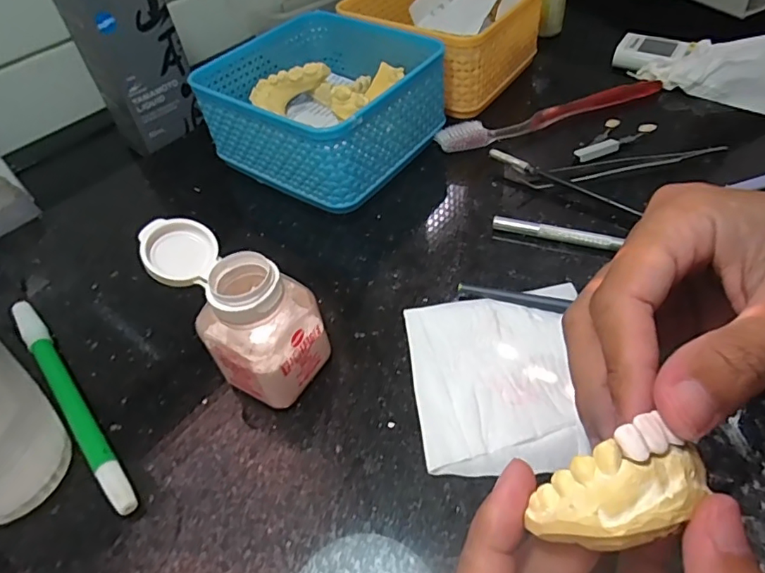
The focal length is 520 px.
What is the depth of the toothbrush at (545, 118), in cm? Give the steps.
Edges: (435, 142), (661, 89)
Actual span across the view ≈ 17.7 cm
Span in the image = √((661 − 435)² + (142 − 89)²) = 232 px
Distance = focal length × actual span ÷ span in the image = 520 × 17.7 ÷ 232 = 39.7 cm
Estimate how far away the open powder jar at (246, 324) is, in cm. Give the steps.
Edges: (154, 219), (292, 404)
Actual span across the view ≈ 10.4 cm
Span in the image = √((292 − 154)² + (404 − 219)²) = 231 px
Distance = focal length × actual span ÷ span in the image = 520 × 10.4 ÷ 231 = 23.4 cm
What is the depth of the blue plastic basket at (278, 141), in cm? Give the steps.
Edges: (189, 85), (444, 87)
Actual span across the view ≈ 18.0 cm
Span in the image = √((444 − 189)² + (87 − 85)²) = 255 px
Distance = focal length × actual span ÷ span in the image = 520 × 18.0 ÷ 255 = 36.7 cm
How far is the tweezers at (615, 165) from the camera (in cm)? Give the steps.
Edges: (503, 173), (726, 150)
Actual span across the view ≈ 14.9 cm
Span in the image = √((726 − 503)² + (173 − 150)²) = 224 px
Distance = focal length × actual span ÷ span in the image = 520 × 14.9 ÷ 224 = 34.6 cm
